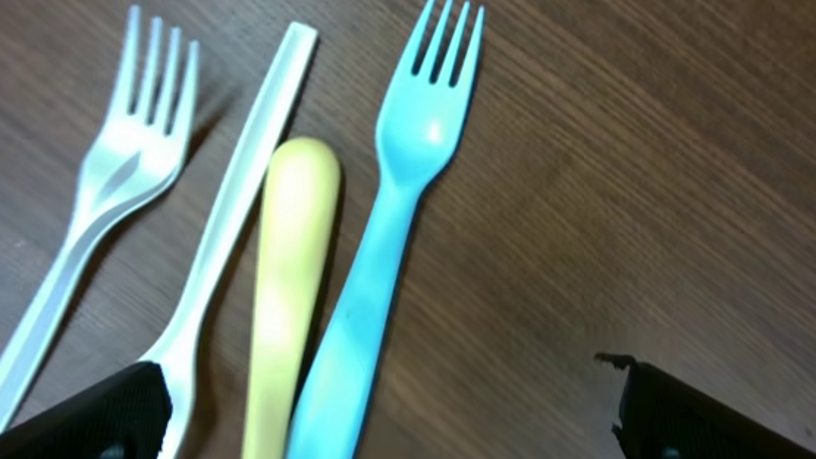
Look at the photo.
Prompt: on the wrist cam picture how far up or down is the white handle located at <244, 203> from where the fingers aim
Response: up: 0.011 m

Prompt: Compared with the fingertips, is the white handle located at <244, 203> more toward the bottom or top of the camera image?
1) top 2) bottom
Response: 1

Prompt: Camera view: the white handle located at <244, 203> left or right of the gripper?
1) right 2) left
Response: 2

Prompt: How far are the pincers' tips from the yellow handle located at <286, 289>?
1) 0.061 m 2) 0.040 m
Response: 1

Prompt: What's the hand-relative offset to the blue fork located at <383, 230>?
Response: left: 0.003 m, up: 0.005 m, forward: 0.057 m

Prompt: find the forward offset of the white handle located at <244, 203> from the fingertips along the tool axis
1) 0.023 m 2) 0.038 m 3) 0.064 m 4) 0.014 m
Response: 3

